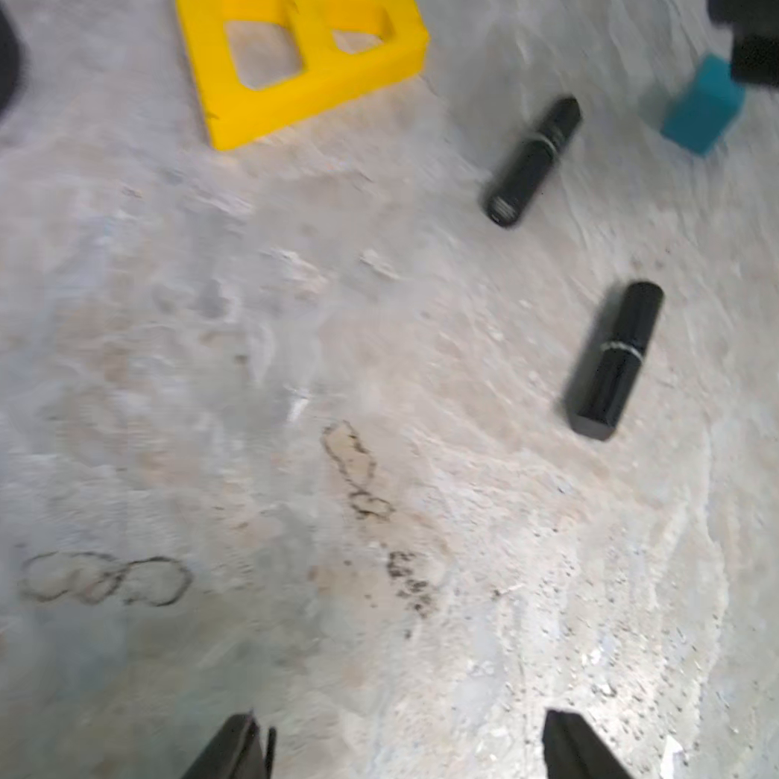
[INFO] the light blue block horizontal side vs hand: right
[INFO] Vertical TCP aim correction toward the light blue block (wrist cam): up
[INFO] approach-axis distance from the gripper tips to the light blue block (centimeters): 26.7
